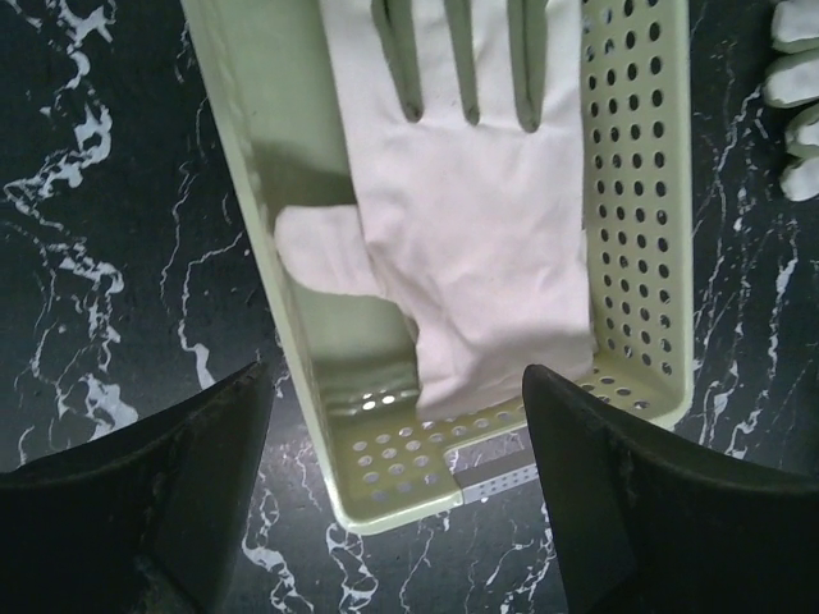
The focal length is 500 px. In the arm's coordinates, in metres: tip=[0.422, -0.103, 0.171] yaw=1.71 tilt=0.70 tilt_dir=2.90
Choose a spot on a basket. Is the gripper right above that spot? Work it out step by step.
Basket: pixel (260, 47)
Going straight down, the gripper lands at: (330, 294)
Offset right in the picture ≈ -0.028 m
Offset up in the picture ≈ 0.125 m
Picture right, in the arm's axes = (cos(yaw), sin(yaw)) = (cos(1.71), sin(1.71)) = (-0.139, 0.990)
Picture up, in the arm's axes = (-sin(yaw), cos(yaw)) = (-0.990, -0.139)
Move = offset right · picture right + offset up · picture up = -0.028 · (-0.139, 0.990) + 0.125 · (-0.990, -0.139) = (-0.120, -0.045) m
Goal = tip + move = (0.422, -0.103) + (-0.120, -0.045) = (0.302, -0.148) m
Length of the move = √((-0.120)² + (-0.045)²) = 0.128 m
Lined up (within 0.02 m)? 0.128 ≥ 0.02, so no
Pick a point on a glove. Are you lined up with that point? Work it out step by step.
Glove: pixel (791, 83)
Going straight down, the gripper lands at: (330, 294)
Offset right in the picture ≈ 0.308 m
Offset up in the picture ≈ 0.122 m
Picture right, in the arm's axes = (cos(yaw), sin(yaw)) = (cos(1.71), sin(1.71)) = (-0.139, 0.990)
Picture up, in the arm's axes = (-sin(yaw), cos(yaw)) = (-0.990, -0.139)
Move = offset right · picture right + offset up · picture up = 0.308 · (-0.139, 0.990) + 0.122 · (-0.990, -0.139) = (-0.164, 0.288) m
Goal = tip + move = (0.422, -0.103) + (-0.164, 0.288) = (0.258, 0.185) m
Length of the move = √((-0.164)² + 0.288²) = 0.331 m
Lined up (within 0.02 m)? 0.331 ≥ 0.02, so no
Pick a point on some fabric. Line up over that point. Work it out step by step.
Fabric: pixel (462, 233)
Going straight down, the gripper lands at: (330, 294)
Offset right in the picture ≈ 0.079 m
Offset up in the picture ≈ 0.029 m
Picture right, in the arm's axes = (cos(yaw), sin(yaw)) = (cos(1.71), sin(1.71)) = (-0.139, 0.990)
Picture up, in the arm's axes = (-sin(yaw), cos(yaw)) = (-0.990, -0.139)
Move = offset right · picture right + offset up · picture up = 0.079 · (-0.139, 0.990) + 0.029 · (-0.990, -0.139) = (-0.040, 0.074) m
Goal = tip + move = (0.422, -0.103) + (-0.040, 0.074) = (0.382, -0.029) m
Length of the move = √((-0.040)² + 0.074²) = 0.084 m
Lined up already (within 0.02 m)? 0.084 ≥ 0.02, so no
